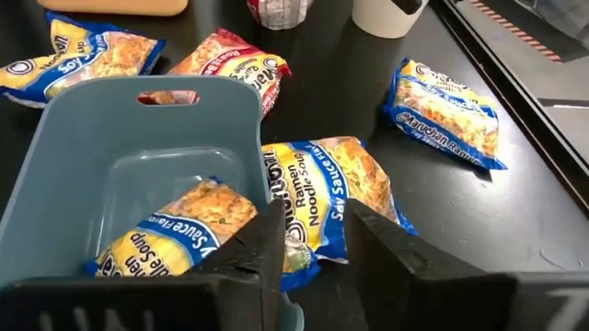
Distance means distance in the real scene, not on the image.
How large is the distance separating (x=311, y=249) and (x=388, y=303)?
14.2 centimetres

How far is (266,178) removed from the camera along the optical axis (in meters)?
0.221

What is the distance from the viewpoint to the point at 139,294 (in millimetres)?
34

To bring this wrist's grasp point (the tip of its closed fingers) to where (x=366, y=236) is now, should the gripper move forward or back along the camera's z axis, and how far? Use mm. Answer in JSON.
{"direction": "back", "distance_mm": 28}

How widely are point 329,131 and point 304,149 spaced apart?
77mm

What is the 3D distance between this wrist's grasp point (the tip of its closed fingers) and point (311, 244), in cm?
11.2

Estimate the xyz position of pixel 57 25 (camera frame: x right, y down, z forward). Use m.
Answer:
(-0.250, -0.148, 0.317)

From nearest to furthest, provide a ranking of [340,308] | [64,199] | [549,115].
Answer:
[64,199] → [340,308] → [549,115]

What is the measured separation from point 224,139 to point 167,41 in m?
0.195

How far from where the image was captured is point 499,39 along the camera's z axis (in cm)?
228.2

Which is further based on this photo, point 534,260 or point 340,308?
point 534,260

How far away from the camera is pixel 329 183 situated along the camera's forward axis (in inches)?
9.63

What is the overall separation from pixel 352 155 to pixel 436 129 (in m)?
0.123

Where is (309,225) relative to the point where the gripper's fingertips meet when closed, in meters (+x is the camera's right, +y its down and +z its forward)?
(0.003, 0.028, 0.116)

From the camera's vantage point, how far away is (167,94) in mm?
264

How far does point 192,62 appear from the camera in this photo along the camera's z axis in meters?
0.297

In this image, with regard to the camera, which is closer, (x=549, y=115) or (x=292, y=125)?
(x=292, y=125)

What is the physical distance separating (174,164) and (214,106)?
6.8 centimetres

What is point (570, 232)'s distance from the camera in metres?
0.299

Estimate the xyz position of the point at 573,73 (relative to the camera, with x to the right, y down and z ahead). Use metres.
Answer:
(2.014, -0.651, 2.128)

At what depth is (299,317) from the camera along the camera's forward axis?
0.149m

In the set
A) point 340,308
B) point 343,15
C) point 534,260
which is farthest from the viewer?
point 343,15

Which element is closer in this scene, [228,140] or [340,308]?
[340,308]

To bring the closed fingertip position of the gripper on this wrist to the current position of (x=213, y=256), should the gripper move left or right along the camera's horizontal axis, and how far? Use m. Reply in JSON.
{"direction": "left", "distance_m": 0.028}

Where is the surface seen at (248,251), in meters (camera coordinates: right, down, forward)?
(-0.010, 0.020, 0.068)

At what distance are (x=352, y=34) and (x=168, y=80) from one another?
318 mm

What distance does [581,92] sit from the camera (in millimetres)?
1994
